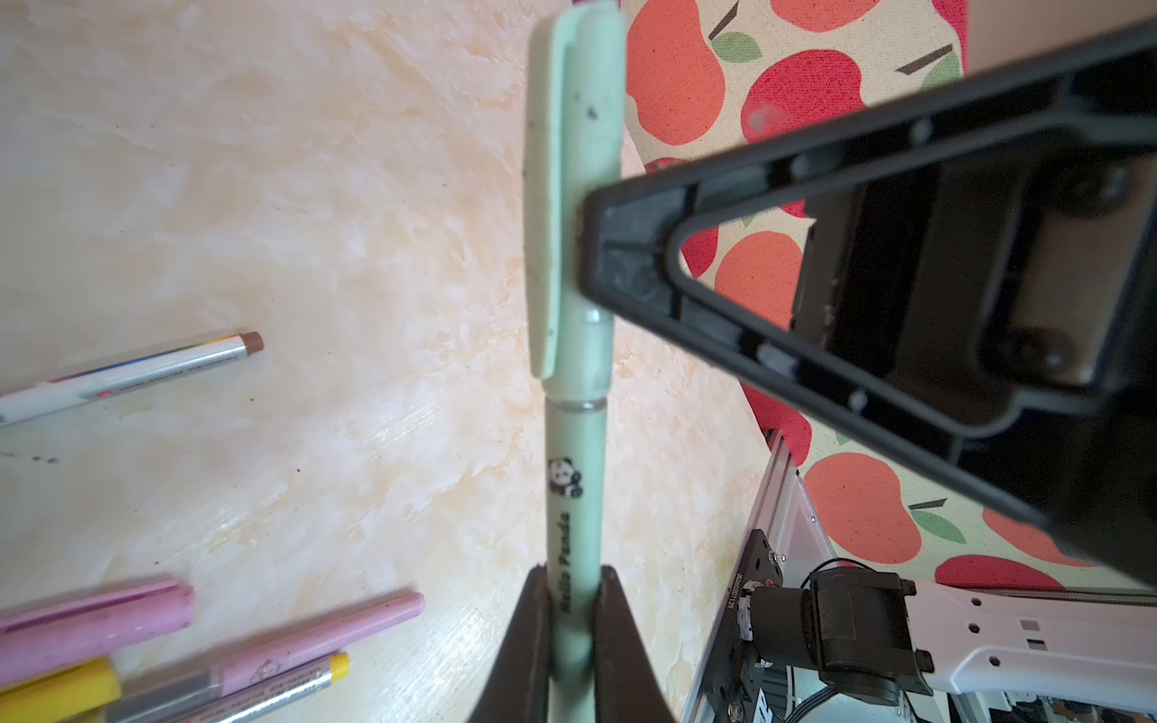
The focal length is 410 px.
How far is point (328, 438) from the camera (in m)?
0.20
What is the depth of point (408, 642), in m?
0.20
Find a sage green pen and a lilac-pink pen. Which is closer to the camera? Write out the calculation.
Sage green pen: at (576, 84), depth ≈ 5.8 cm
Lilac-pink pen: at (323, 638), depth ≈ 17.4 cm
Compare the depths: 5.8 < 17.4
Answer: sage green pen
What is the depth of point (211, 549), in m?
0.17
